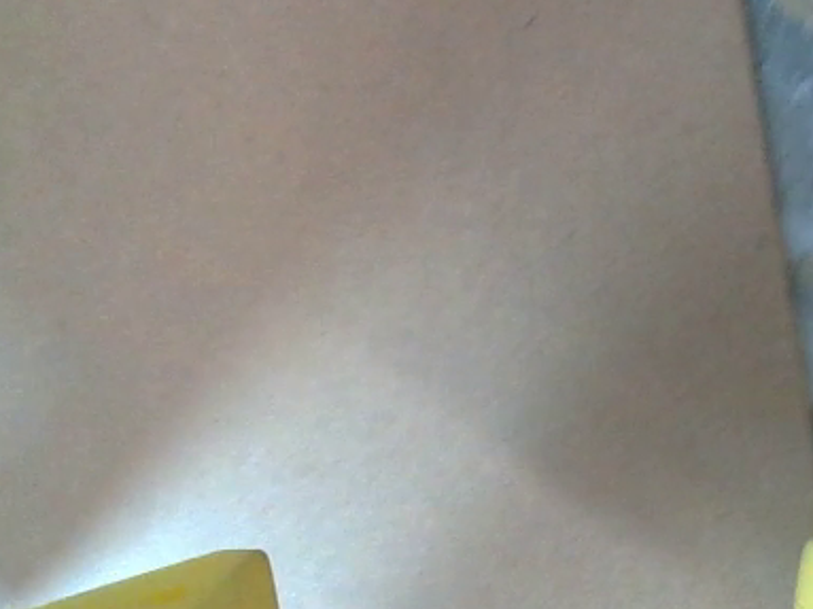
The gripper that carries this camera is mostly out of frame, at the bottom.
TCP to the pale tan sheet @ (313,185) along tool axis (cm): 4.7
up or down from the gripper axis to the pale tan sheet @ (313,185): up
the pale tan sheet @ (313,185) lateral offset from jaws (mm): left: 33
